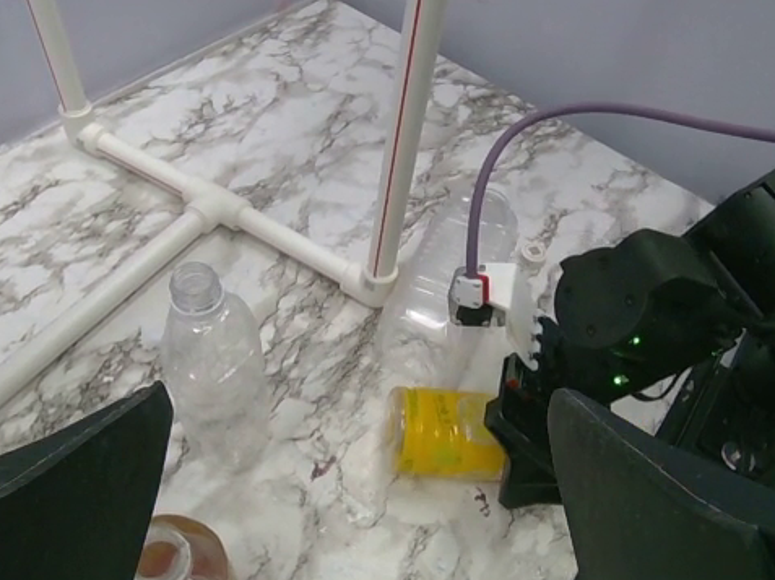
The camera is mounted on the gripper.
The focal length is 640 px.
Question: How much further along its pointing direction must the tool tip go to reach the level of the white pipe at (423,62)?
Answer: 31.1 cm

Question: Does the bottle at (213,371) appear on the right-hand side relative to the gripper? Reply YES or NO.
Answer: NO

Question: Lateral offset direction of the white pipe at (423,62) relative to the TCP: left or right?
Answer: right

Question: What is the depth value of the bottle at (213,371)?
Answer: 38.5 cm

